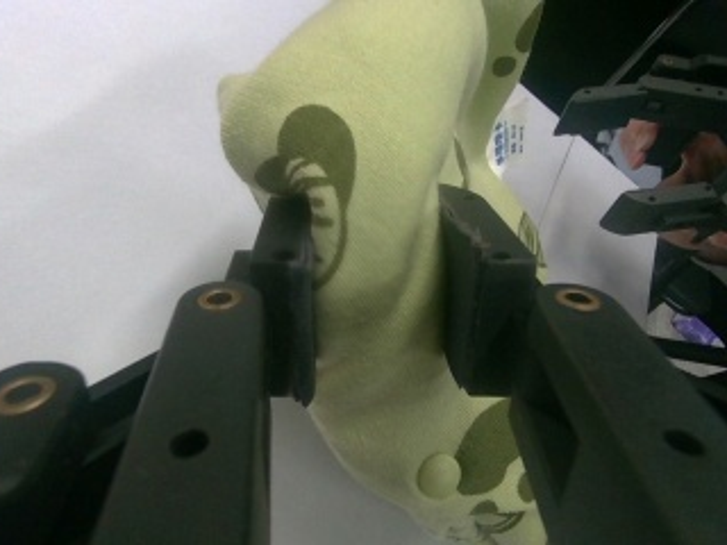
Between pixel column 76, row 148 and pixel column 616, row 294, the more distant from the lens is pixel column 616, row 294.
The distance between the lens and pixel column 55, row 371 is 6.0 centimetres.
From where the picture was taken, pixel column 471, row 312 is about 8.5 centimetres away.
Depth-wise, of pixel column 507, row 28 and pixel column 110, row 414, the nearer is pixel column 110, row 414.
